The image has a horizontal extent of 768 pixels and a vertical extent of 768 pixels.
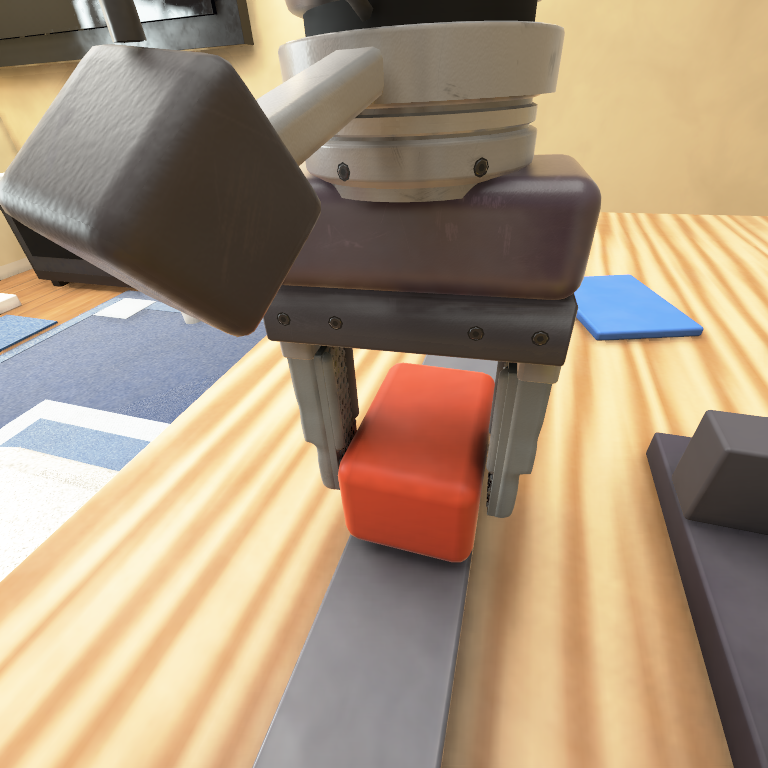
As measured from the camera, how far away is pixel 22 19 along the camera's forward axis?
7.492 feet

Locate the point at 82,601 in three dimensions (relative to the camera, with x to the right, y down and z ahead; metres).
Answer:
(-0.153, 0.110, 0.210)

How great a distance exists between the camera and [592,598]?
0.200m

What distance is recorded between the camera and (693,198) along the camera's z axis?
6.530 ft

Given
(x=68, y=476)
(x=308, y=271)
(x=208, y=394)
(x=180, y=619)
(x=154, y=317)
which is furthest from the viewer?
(x=154, y=317)

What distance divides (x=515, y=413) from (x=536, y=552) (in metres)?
0.116

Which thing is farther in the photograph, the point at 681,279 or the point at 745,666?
the point at 681,279

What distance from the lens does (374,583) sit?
185mm

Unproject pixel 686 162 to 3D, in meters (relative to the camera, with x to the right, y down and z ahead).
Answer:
(1.407, -1.030, 1.922)

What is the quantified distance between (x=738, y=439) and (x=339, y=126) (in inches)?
8.39

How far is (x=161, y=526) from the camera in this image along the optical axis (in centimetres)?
24.5

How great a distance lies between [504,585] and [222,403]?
0.250m

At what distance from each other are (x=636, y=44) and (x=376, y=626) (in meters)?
2.453

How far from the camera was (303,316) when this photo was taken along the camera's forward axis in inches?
5.17

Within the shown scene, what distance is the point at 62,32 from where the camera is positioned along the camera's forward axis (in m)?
2.285

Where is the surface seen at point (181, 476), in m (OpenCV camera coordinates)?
(-0.135, 0.062, 0.276)

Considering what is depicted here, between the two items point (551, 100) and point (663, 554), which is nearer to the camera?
point (663, 554)

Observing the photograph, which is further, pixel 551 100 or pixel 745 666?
pixel 551 100

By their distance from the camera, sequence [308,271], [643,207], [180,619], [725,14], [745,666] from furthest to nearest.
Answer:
[643,207], [725,14], [180,619], [745,666], [308,271]

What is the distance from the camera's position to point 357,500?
0.573 ft

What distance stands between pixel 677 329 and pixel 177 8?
2756 millimetres

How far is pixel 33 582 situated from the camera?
219 millimetres

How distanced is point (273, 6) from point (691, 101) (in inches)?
79.09
